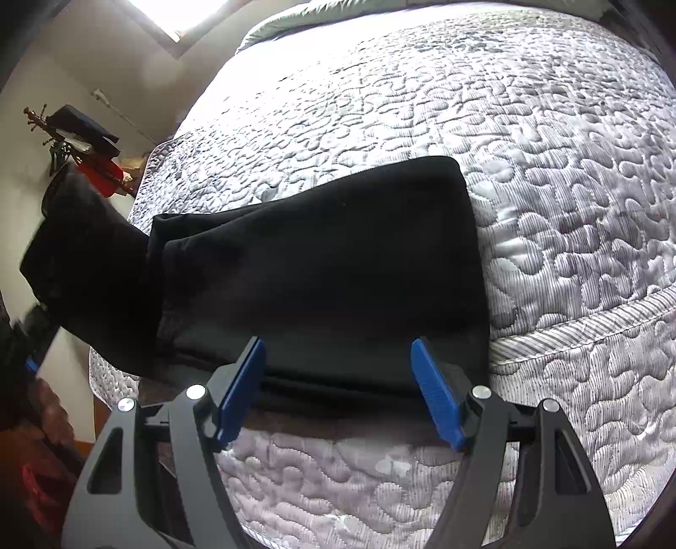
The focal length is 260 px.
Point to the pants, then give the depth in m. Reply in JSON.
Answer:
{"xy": [320, 262], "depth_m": 0.160}

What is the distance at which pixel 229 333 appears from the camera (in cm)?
18.8

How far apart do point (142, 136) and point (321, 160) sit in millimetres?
2886

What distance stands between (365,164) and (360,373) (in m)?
0.164

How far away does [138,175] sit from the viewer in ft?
5.463

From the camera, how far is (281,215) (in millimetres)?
174

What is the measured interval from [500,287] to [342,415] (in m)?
0.121

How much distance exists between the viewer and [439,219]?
0.137m

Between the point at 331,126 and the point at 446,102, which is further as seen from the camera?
the point at 331,126

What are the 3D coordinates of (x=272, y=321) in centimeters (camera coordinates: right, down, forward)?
(-4.6, 3.0, 17.3)

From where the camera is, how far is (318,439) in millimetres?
143

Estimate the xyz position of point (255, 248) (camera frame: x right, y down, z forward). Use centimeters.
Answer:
(-6.2, -2.2, 18.3)

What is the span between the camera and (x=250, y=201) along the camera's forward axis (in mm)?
263

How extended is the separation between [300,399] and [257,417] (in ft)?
0.148

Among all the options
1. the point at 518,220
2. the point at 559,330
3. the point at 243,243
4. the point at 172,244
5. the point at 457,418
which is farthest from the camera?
the point at 172,244

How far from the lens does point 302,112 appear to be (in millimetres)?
298

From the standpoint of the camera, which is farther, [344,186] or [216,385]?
[344,186]

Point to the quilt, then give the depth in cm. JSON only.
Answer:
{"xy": [549, 178], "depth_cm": 12.7}

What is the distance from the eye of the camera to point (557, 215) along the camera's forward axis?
12.0cm
